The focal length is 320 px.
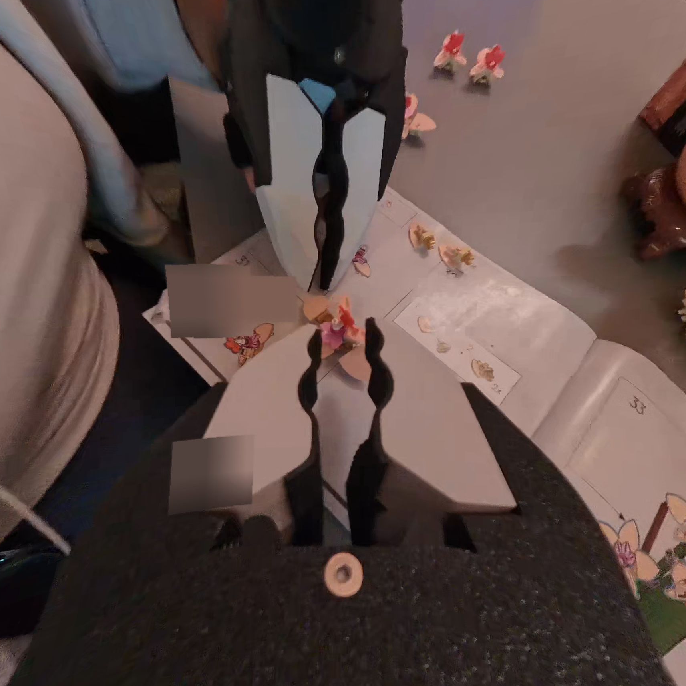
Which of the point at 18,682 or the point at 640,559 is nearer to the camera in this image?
the point at 18,682

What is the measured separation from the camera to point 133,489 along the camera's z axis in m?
0.065

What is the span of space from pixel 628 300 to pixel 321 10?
0.757 ft

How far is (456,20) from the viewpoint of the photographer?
32.5 cm

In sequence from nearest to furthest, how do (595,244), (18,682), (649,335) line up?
1. (18,682)
2. (649,335)
3. (595,244)

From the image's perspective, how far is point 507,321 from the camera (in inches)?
7.62

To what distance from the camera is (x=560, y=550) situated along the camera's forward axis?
0.055 meters

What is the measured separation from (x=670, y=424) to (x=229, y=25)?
0.279m

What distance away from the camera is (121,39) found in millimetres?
196

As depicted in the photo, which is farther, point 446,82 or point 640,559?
point 446,82

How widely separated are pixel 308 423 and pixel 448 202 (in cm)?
20.8

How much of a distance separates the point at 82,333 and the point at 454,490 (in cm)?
21.9

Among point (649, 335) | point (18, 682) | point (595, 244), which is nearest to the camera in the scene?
point (18, 682)

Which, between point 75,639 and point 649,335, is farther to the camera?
point 649,335

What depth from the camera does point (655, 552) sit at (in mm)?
148

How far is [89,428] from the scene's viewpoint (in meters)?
0.186

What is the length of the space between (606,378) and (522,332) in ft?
0.168

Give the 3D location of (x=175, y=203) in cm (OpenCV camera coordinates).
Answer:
(-11.8, -9.8, 23.2)

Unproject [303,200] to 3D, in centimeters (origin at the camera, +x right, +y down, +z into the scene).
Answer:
(-1.8, -6.7, 15.3)

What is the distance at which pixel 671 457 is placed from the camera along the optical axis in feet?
0.543

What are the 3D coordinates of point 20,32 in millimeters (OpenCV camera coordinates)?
(-145, -140, 151)

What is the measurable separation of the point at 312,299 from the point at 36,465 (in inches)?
6.71

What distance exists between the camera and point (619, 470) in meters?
0.159
